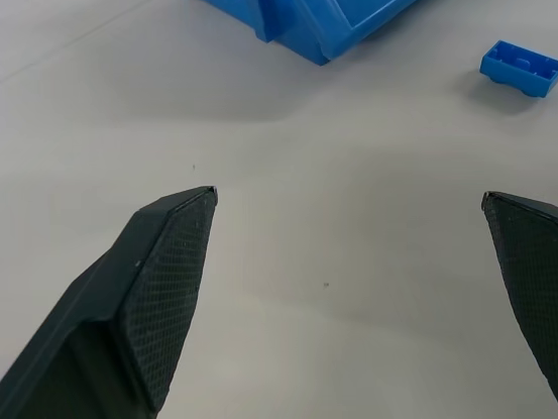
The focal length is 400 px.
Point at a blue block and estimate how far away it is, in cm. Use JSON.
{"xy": [519, 68], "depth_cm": 17.9}
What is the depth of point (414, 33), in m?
0.205
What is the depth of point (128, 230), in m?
0.070
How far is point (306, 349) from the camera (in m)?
0.115
